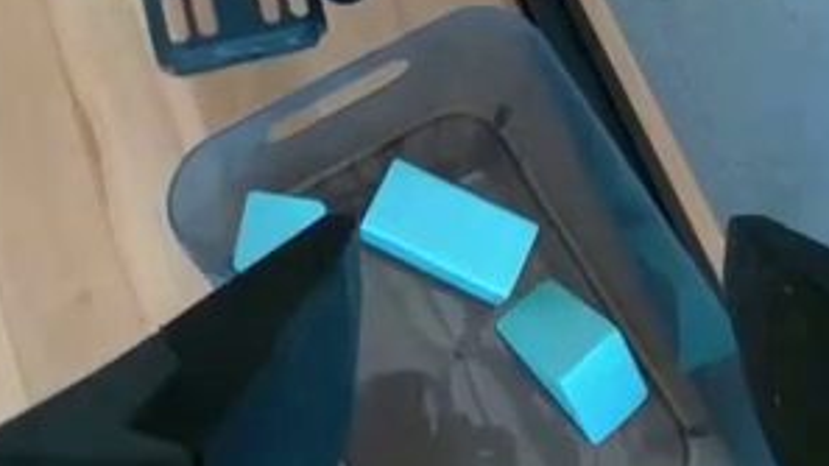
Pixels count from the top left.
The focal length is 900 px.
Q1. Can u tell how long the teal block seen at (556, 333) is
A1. 6 centimetres

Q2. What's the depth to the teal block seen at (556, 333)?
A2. 34 centimetres

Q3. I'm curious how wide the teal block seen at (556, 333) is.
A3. 3 centimetres

